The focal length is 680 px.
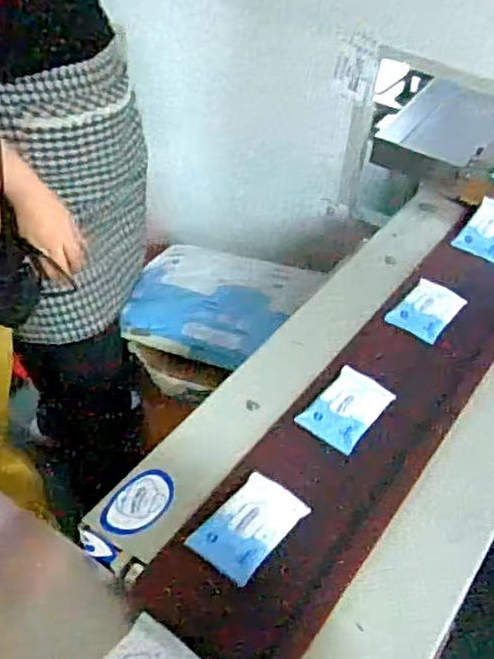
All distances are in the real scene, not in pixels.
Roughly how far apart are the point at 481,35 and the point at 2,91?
3.651 feet

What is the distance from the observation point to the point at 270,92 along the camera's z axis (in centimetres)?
175.8

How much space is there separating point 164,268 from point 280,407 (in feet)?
3.21

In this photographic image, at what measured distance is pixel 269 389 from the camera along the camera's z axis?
103.0 centimetres

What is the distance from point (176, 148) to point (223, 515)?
1.29 m

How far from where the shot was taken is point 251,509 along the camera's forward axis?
835 mm

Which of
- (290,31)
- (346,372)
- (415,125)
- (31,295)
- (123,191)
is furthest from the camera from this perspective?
(415,125)

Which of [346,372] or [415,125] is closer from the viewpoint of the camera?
[346,372]

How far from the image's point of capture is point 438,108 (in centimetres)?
185.8

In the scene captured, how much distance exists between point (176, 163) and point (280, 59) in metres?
0.39

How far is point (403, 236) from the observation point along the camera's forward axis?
1526 mm

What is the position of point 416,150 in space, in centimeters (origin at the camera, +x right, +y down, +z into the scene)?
(45.8, -47.1, 188.4)

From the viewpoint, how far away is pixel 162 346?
1.55 metres

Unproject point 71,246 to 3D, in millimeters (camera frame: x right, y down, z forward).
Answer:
(-313, -142, 1263)

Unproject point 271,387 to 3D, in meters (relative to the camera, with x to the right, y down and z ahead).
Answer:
(0.038, 0.091, 1.034)

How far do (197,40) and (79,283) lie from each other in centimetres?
73.7

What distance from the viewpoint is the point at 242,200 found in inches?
74.49

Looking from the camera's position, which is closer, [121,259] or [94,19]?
[94,19]

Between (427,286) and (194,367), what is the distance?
0.55 metres

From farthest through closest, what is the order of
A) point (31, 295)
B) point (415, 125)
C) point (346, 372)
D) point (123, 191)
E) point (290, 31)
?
point (415, 125), point (290, 31), point (123, 191), point (31, 295), point (346, 372)

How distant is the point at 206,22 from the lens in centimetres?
176.6

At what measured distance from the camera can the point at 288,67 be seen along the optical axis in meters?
1.72

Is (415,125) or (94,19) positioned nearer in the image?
(94,19)
